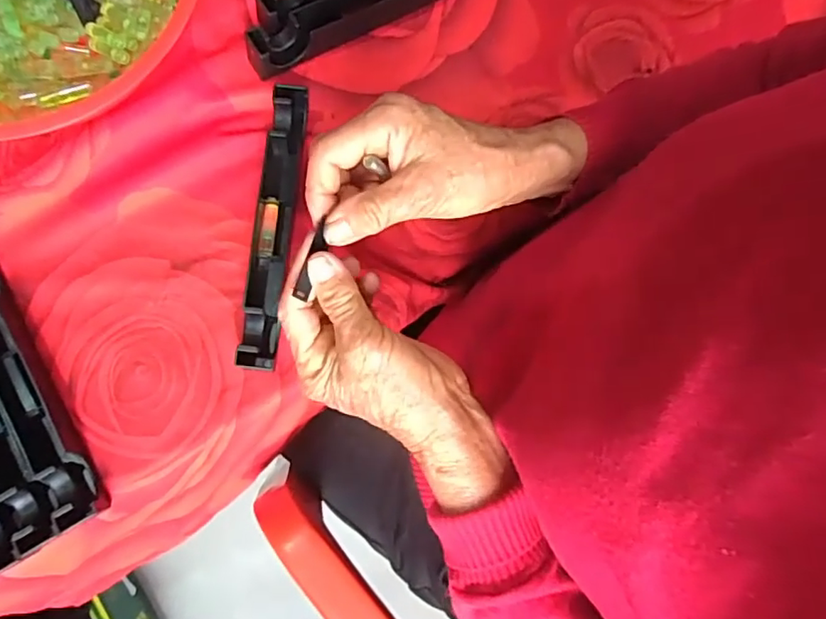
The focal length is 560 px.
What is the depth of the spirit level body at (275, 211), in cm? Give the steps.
Edge pixels: (295, 84), (255, 369)
Real size ≈ 19.5 cm
Size in pixels = sqrt((295 - 255)^2 + (369 - 84)^2) = 288 px
Depth = focal length * real size / size in pixels = 560 * 19.5 / 288 = 37.9 cm
